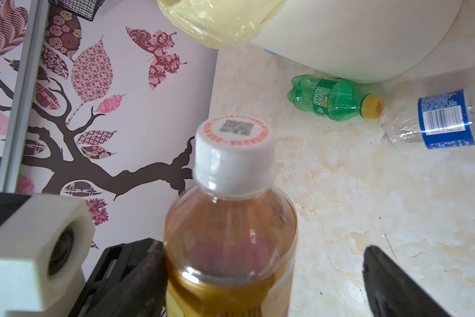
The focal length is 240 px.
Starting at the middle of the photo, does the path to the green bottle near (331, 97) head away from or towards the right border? towards
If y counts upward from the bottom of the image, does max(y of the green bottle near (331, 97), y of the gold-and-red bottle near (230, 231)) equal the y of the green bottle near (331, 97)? yes
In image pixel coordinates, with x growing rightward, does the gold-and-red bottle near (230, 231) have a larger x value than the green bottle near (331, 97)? no
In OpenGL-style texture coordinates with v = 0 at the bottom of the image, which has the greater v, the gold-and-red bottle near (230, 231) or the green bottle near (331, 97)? the green bottle
